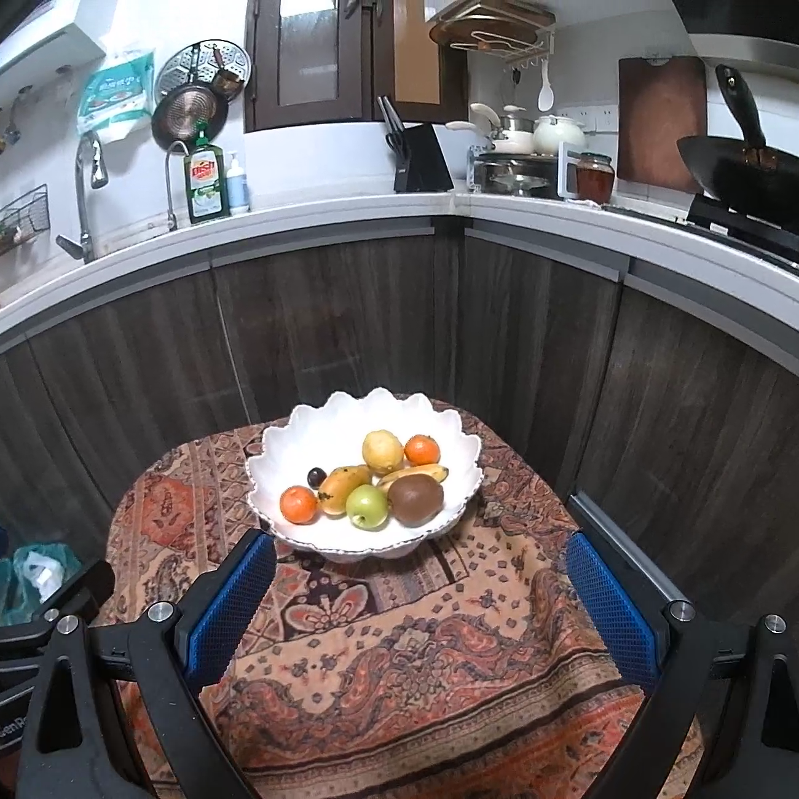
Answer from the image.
To end up at the cloth at pixel (447, 670), should the white scalloped bowl at pixel (324, 436) be nudged left or right?
Right.
Express, in the camera's frame, the shift needed to bring the cloth at pixel (447, 670) to the location of the yellow pear-like fruit at pixel (382, 450): left/right, up/down, forward/back. (in centimeters)
Left by 7.2 cm / up by 19.0 cm / forward by 18.2 cm.
Relative to where the white scalloped bowl at pixel (324, 436) is, is the cloth at pixel (447, 670) closer to the lens or farther from it?
Closer.
quick one: in the image, would the white scalloped bowl at pixel (324, 436) go down or up to get to the cloth at pixel (447, 670)?
Down.
Is the 10 cm opening of the gripper too small for the yellow pear-like fruit at pixel (382, 450)?
Nope.
